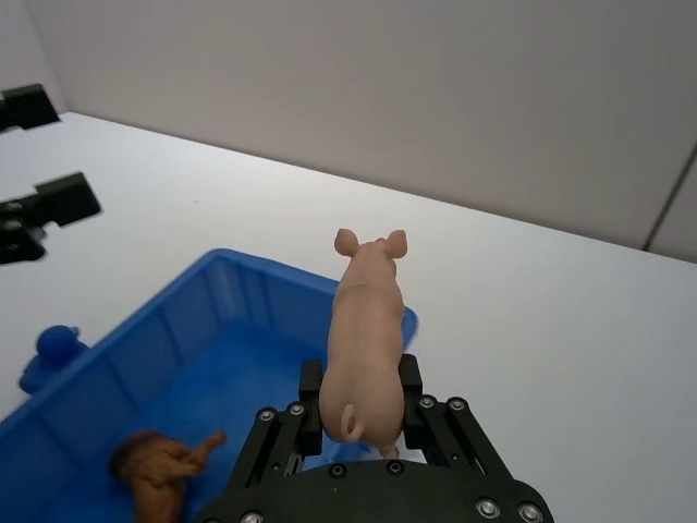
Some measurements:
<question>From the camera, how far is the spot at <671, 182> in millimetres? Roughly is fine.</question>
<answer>407</answer>
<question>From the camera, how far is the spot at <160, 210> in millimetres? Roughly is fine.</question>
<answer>530</answer>
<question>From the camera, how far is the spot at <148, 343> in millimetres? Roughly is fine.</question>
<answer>302</answer>
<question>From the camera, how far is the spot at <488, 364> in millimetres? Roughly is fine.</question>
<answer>342</answer>
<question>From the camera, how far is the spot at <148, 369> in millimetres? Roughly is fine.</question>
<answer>307</answer>
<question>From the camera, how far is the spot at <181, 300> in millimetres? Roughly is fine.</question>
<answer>322</answer>
